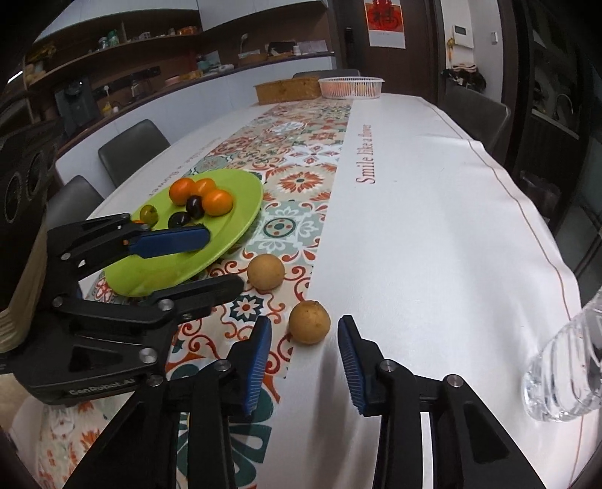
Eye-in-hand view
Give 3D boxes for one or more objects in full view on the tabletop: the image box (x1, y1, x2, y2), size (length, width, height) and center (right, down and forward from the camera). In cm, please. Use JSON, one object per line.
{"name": "round brown fruit", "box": [289, 301, 331, 345], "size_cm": [2.3, 2.3, 2.4], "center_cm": [0.5, 5.1, 13.7]}

